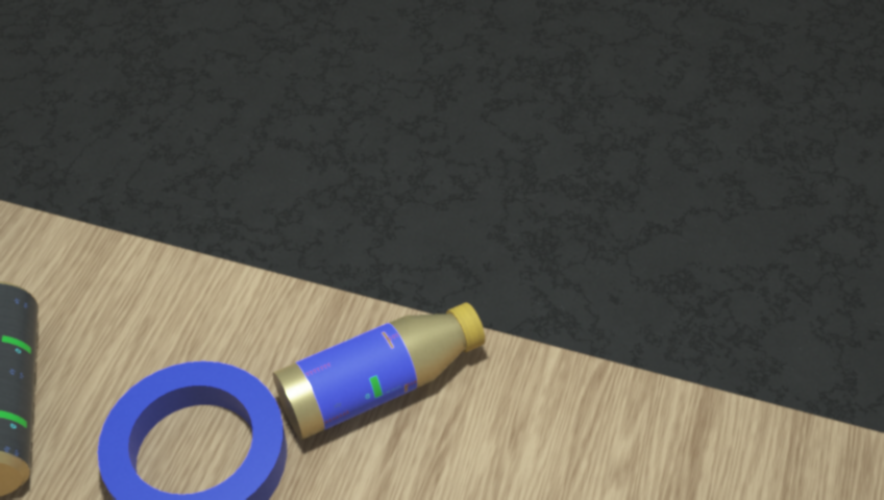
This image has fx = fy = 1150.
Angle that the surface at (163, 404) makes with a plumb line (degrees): 0
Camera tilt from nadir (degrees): 39
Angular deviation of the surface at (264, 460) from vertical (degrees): 90
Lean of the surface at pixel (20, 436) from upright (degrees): 22
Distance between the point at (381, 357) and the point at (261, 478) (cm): 10.3
